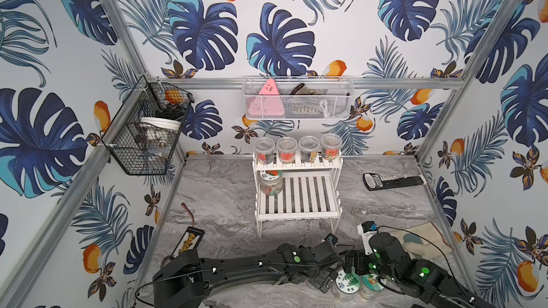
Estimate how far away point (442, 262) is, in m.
0.907
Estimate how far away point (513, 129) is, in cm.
75.6
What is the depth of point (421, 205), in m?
1.067
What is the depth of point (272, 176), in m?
0.879
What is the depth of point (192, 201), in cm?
107.8
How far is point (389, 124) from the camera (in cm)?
113.3
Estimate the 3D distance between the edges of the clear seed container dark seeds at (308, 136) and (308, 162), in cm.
8.6
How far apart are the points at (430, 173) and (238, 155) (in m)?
0.950
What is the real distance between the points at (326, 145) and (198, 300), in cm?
56.2
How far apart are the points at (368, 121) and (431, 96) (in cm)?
25.9
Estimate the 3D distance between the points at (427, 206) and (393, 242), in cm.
60.1
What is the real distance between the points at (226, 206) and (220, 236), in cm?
14.3
